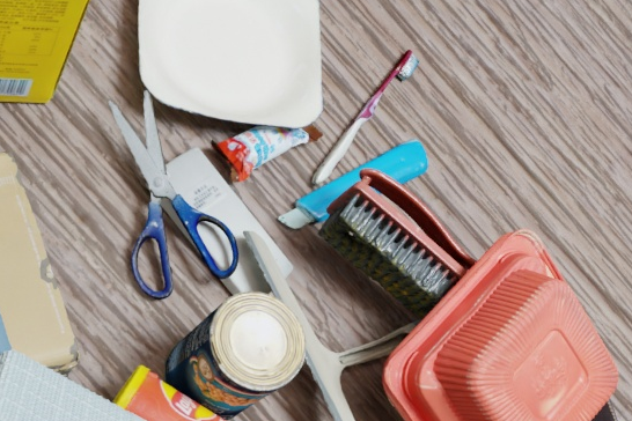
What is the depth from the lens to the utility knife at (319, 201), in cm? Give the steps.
Opposite edges: (280, 222), (425, 150)
True span across the line of sight ≈ 14.3 cm
Apparent span = √((425 − 280)² + (222 − 150)²) = 162 px
Focal length ≈ 1060 px
Depth = focal length × true span / apparent span = 1060 × 14.3 / 162 = 93.6 cm
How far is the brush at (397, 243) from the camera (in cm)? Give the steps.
Opposite edges: (342, 193), (451, 287)
True span across the line of sight ≈ 11.8 cm
Apparent span = √((451 − 342)² + (287 − 193)²) = 144 px
Depth = focal length × true span / apparent span = 1060 × 11.8 / 144 = 86.9 cm
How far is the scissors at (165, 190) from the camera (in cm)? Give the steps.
Opposite edges: (110, 104), (172, 292)
True span across the line of sight ≈ 15.9 cm
Apparent span = √((172 − 110)² + (292 − 104)²) = 198 px
Depth = focal length × true span / apparent span = 1060 × 15.9 / 198 = 85.1 cm
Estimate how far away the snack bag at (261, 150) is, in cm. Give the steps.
Opposite edges: (229, 175), (317, 129)
True span across the line of sight ≈ 8.5 cm
Apparent span = √((317 − 229)² + (175 − 129)²) = 99 px
Depth = focal length × true span / apparent span = 1060 × 8.5 / 99 = 91.0 cm
